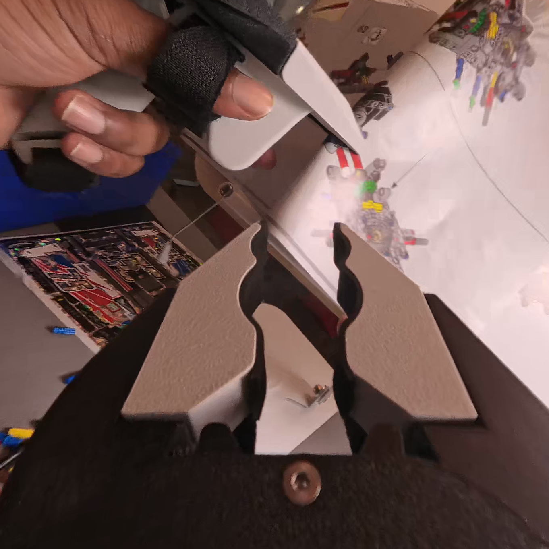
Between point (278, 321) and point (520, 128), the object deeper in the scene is point (278, 321).
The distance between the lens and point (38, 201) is 0.348 m.
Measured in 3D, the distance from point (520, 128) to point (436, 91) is 0.066 m.
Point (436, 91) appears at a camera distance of 0.163 m.
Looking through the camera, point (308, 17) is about 0.279 m away.
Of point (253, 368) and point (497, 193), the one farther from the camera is point (497, 193).
